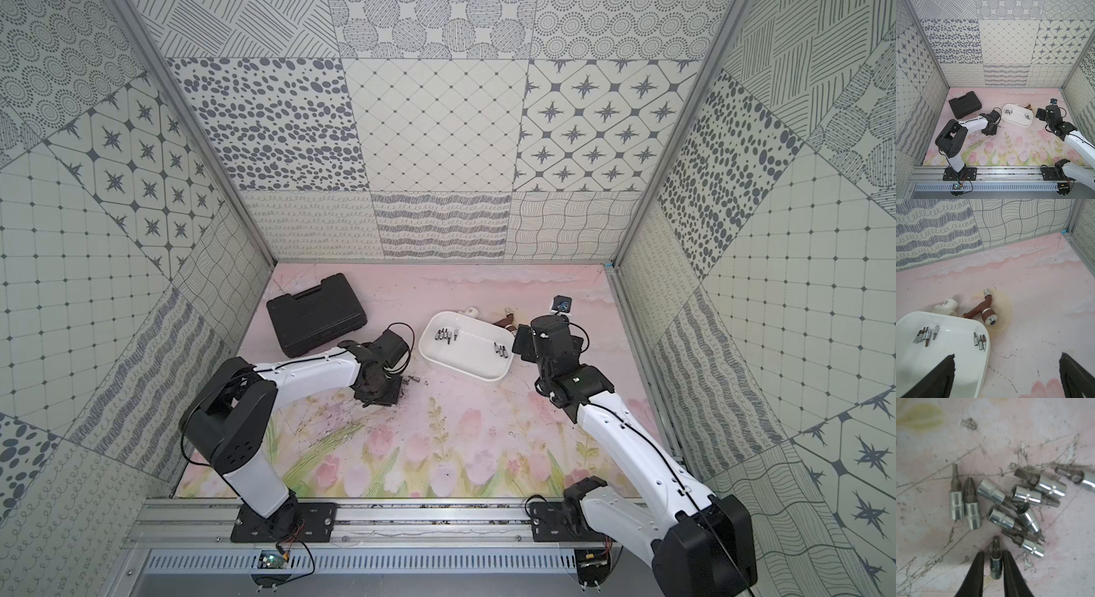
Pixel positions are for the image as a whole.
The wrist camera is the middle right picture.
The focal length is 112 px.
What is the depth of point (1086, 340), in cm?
26.7
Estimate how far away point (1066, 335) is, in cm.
27.7
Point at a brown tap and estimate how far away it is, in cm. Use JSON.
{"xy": [985, 310], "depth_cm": 29.6}
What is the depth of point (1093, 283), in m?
0.336
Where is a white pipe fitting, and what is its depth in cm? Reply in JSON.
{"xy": [947, 306], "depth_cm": 31.4}
